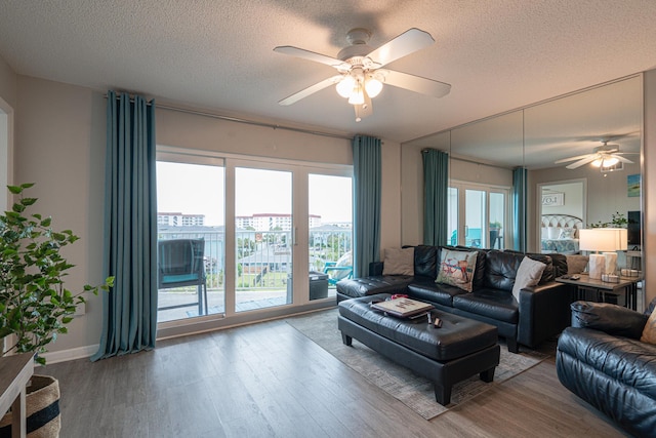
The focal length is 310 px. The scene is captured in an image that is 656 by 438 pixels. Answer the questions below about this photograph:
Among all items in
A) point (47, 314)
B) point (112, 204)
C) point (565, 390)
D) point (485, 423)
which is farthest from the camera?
point (112, 204)

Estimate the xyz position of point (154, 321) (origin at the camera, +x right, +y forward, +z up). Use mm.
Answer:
(-1752, 3082, -1034)

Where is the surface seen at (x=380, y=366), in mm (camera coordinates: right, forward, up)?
(452, 2619, -1265)

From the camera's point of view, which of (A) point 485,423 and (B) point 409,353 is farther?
(B) point 409,353

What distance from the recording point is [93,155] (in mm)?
2959

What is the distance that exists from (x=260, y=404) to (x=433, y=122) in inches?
149

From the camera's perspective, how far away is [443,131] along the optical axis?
4516mm

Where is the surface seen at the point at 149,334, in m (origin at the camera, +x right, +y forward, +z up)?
(-1.79, 3.05, -1.16)

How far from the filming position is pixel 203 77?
2789mm

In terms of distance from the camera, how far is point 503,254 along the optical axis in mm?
3613

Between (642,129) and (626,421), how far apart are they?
8.26 ft

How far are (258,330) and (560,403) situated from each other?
278 centimetres

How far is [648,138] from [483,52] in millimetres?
1803

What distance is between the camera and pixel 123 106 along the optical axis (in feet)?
9.73

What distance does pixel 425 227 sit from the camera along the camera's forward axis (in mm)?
4906

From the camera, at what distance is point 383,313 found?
264 centimetres

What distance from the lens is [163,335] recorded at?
331 cm

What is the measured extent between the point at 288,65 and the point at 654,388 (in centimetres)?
311

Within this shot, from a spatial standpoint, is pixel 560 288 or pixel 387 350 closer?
pixel 387 350

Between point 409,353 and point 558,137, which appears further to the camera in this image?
point 558,137

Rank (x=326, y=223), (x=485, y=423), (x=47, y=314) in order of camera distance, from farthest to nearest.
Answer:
1. (x=326, y=223)
2. (x=485, y=423)
3. (x=47, y=314)

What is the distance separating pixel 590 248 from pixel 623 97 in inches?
57.3

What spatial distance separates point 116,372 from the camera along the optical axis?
2553mm
